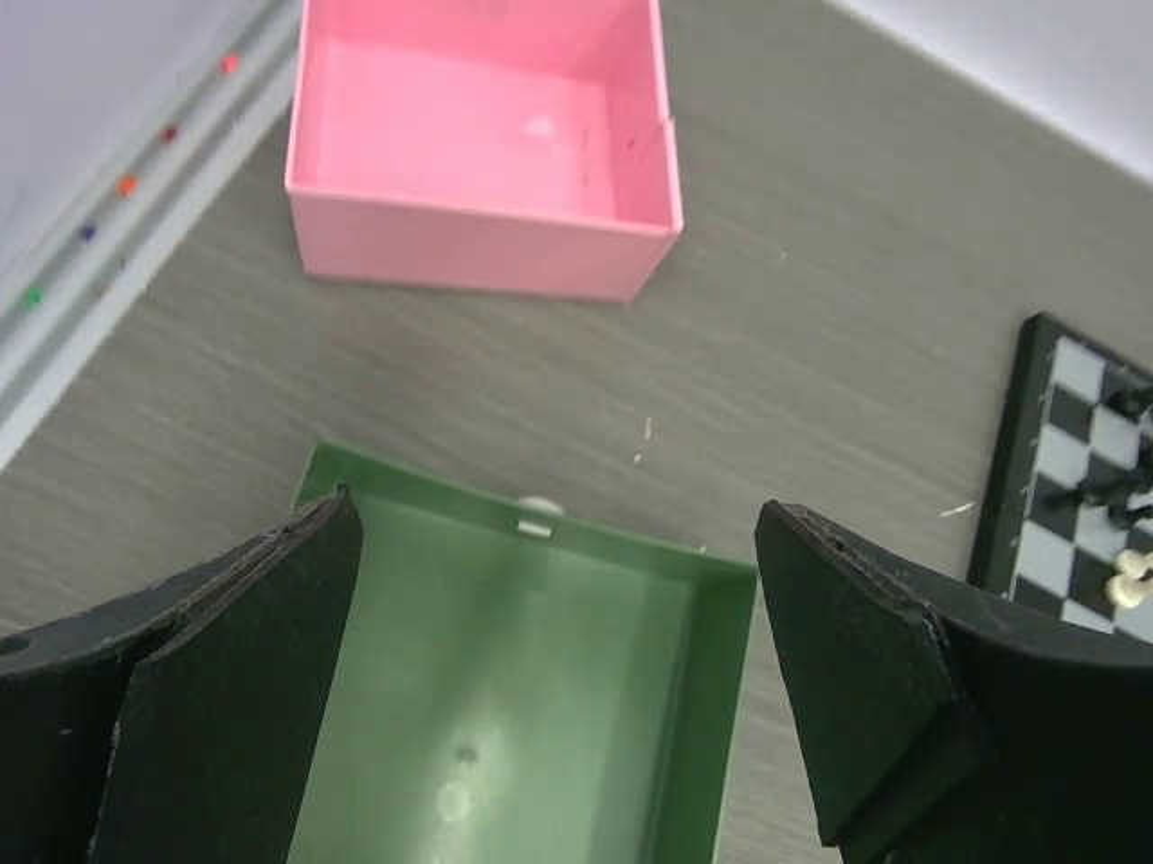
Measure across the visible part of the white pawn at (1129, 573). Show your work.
Real span ≈ 3.2 cm
Edges: (1129, 549), (1129, 607)
Apparent span = 607 - 549 = 58 px
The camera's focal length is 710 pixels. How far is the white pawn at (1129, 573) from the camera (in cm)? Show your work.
Depth = focal length × real span / apparent span = 710 × 3.2 / 58 = 39.2 cm
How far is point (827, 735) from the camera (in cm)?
11.2
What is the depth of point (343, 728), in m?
0.29
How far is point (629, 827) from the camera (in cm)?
30.2
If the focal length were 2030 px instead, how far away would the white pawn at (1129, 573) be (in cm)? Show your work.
Depth = focal length × real span / apparent span = 2030 × 3.2 / 58 = 112.0 cm
